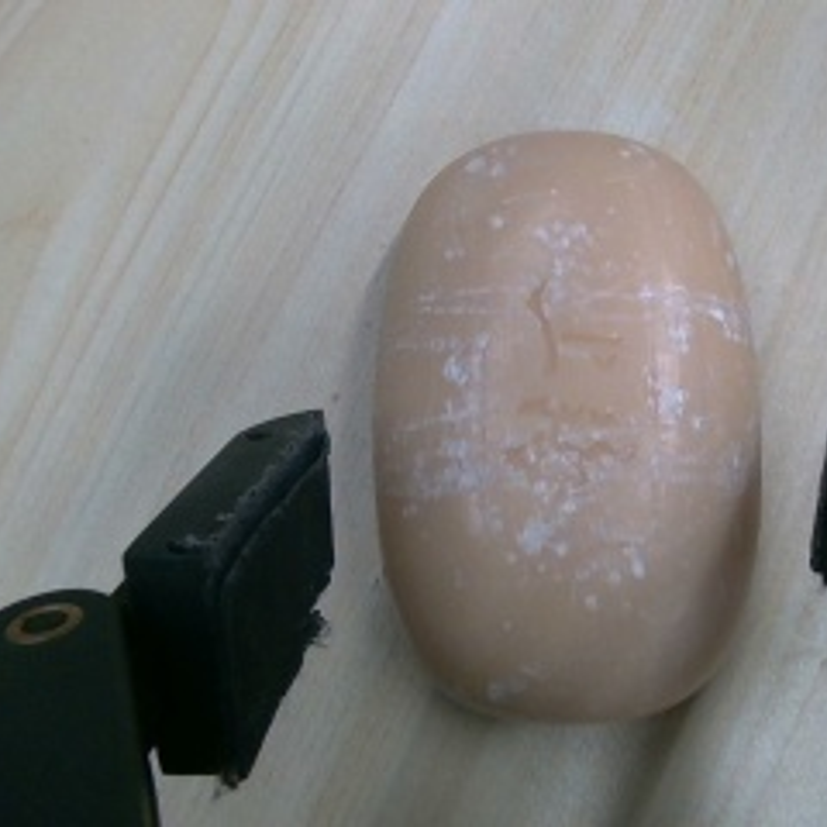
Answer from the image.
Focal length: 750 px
What's the camera depth reading for the soap seen at (566, 415)? [centimeters]
Answer:
10.3 cm
gripper aperture needed for the soap seen at (566, 415)? [centimeters]
Answer:
5.6 cm
